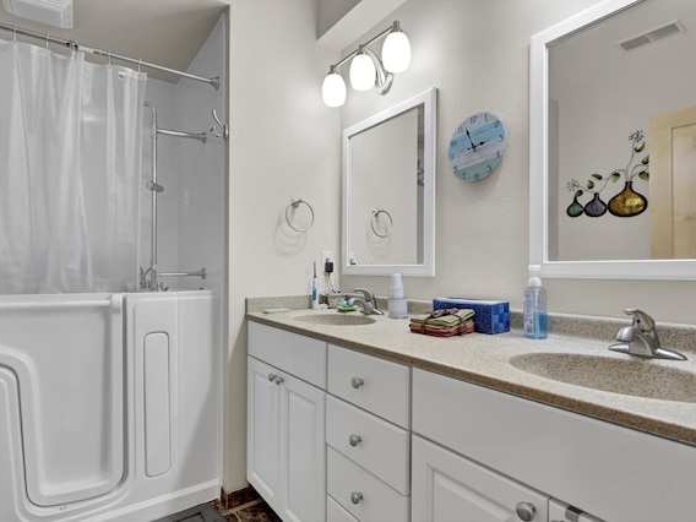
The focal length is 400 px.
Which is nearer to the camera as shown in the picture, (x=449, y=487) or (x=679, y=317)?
(x=449, y=487)

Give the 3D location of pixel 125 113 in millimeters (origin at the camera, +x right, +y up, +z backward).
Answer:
(-988, 655, -1766)

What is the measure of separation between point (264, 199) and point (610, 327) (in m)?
1.50

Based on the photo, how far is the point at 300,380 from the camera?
1450 millimetres

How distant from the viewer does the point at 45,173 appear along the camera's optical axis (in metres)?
1.60

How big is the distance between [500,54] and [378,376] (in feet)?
4.03

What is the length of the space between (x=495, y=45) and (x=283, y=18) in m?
1.12

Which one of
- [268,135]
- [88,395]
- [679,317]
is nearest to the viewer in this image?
[679,317]

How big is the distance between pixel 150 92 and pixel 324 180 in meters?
1.40

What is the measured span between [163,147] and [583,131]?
242cm

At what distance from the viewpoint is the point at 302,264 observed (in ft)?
6.87

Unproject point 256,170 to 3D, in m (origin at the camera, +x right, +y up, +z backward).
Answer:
(-0.44, 0.44, -1.93)

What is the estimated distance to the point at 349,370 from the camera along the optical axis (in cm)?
121

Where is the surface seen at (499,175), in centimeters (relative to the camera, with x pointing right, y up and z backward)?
(55, 31, -147)

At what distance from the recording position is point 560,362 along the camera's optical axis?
1052 mm

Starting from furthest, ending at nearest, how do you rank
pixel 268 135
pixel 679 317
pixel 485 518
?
1. pixel 268 135
2. pixel 679 317
3. pixel 485 518

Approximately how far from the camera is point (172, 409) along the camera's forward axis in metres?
1.76

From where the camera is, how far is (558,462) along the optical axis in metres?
0.70

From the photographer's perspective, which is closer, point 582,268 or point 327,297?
point 582,268

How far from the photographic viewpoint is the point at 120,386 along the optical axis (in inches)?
64.7

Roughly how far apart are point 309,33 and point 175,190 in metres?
1.31

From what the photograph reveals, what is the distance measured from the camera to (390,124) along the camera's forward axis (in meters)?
1.95
